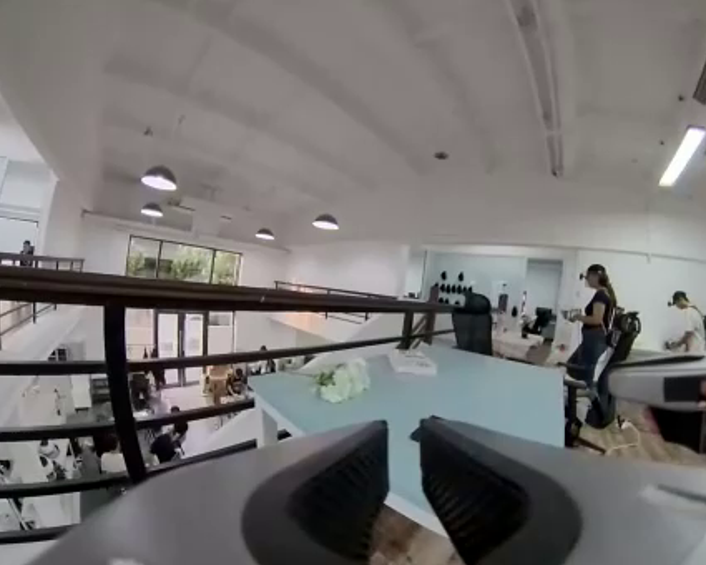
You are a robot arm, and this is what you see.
### Who's closer to the camera, the spot at (201, 260) or the spot at (505, 100)?
the spot at (505, 100)

### How far apart are the spot at (201, 260) and the spot at (534, 122) in real space, point to point? In m, please.
6.77m

### Say whether the spot at (635, 351) sits closer to the lens than the spot at (439, 240) does. Answer yes or no.
yes

